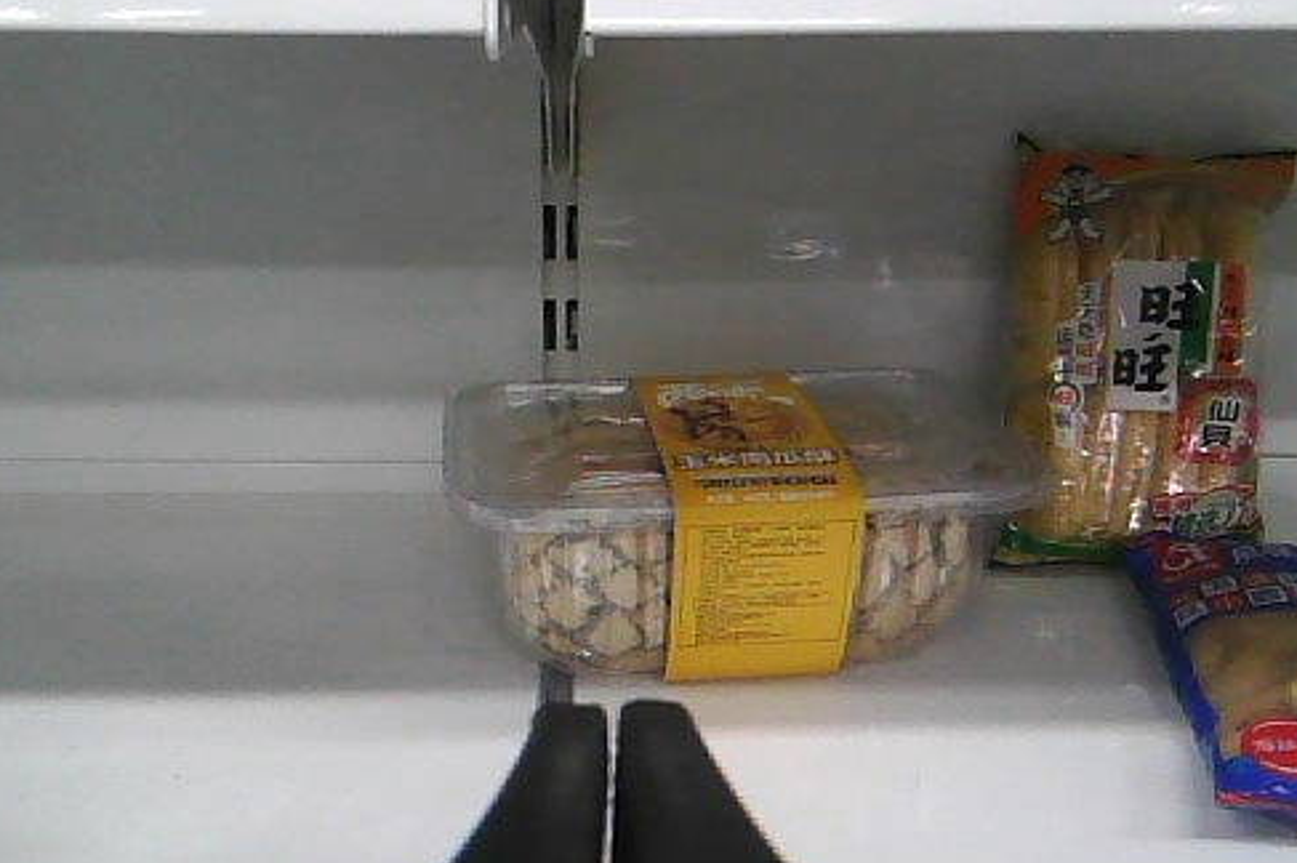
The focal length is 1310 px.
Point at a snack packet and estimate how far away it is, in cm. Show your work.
Position in the image: (1138, 246)
Opposite edges: (1136, 533), (1157, 158)
Apparent span = √((1157 - 1136)² + (533 - 158)²) = 376 px
Real span ≈ 17.7 cm
Distance = focal length · real span / apparent span = 1310 · 17.7 / 376 = 61.7 cm
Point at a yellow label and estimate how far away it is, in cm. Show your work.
Position in the image: (765, 486)
Opposite edges: (673, 532), (864, 512)
Apparent span = √((864 - 673)² + (532 - 512)²) = 192 px
Real span ≈ 7.3 cm
Distance = focal length · real span / apparent span = 1310 · 7.3 / 192 = 49.8 cm
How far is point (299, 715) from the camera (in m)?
0.521
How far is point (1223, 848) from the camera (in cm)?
44.6
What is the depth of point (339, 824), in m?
0.459
